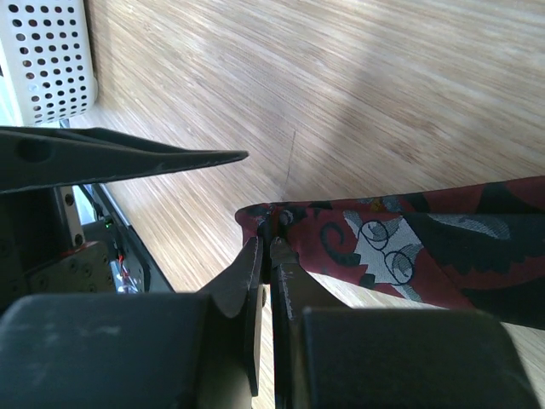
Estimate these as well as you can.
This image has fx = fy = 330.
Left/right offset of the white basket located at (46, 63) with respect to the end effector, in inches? Left 8.8 inches
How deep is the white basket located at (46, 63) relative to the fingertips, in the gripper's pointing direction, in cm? ~23.5 centimetres
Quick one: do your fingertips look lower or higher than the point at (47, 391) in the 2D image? Higher
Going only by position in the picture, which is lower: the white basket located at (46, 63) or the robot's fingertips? The robot's fingertips
